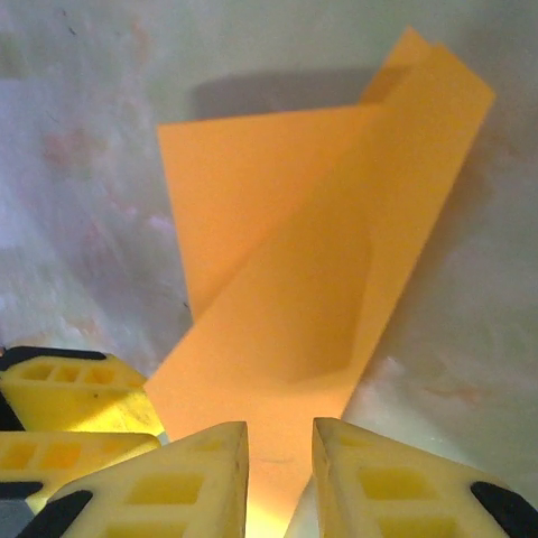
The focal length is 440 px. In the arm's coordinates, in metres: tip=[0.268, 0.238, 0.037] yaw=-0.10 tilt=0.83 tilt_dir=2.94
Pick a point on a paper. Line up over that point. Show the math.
Paper: at (291, 291)
Where the gripper would land: (350, 392)
Offset right in the image: about -0.015 m
Offset up in the image: about 0.025 m
Image right, in the arm's axes = (cos(yaw), sin(yaw)) = (cos(-0.10), sin(-0.10)) = (0.995, -0.100)
Image up, in the arm's axes = (-sin(yaw), cos(yaw)) = (0.100, 0.995)
Move = offset right * image right + offset up * image up = -0.015 * (0.995, -0.100) + 0.025 * (0.100, 0.995) = (-0.012, 0.026) m
New position = tip + move = (0.268, 0.238) + (-0.012, 0.026) = (0.256, 0.264) m
Length of the move = sqrt((-0.012)^2 + 0.026^2) = 0.029 m
Lined up to begin with (within 0.02 m)? 0.029 >= 0.02, so no
